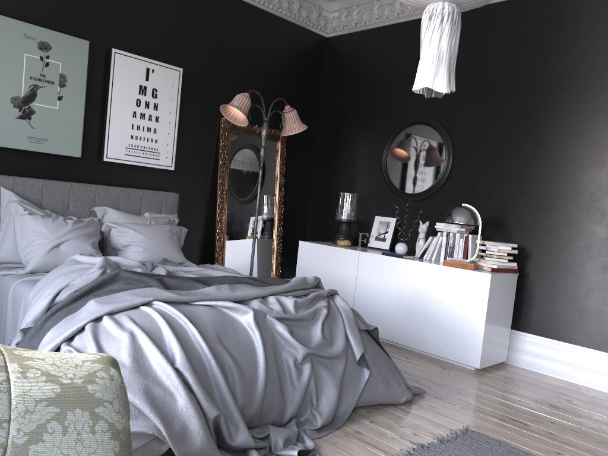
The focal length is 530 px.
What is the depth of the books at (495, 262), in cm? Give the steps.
Opposite edges: (474, 261), (517, 264)
True size ≈ 39.8 cm
Size in pixels = sqrt((517 - 474)^2 + (264 - 261)^2) = 43 px
Distance from the camera = focal length * true size / size in pixels = 530 * 39.8 / 43 = 490.6 cm
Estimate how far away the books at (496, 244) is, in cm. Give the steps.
Opposite edges: (480, 242), (517, 246)
True size ≈ 35.0 cm
Size in pixels = sqrt((517 - 480)^2 + (246 - 242)^2) = 37 px
Distance from the camera = focal length * true size / size in pixels = 530 * 35.0 / 37 = 501.4 cm
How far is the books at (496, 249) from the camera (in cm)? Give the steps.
Opposite edges: (479, 247), (517, 251)
True size ≈ 35.7 cm
Size in pixels = sqrt((517 - 479)^2 + (251 - 247)^2) = 38 px
Distance from the camera = focal length * true size / size in pixels = 530 * 35.7 / 38 = 497.9 cm
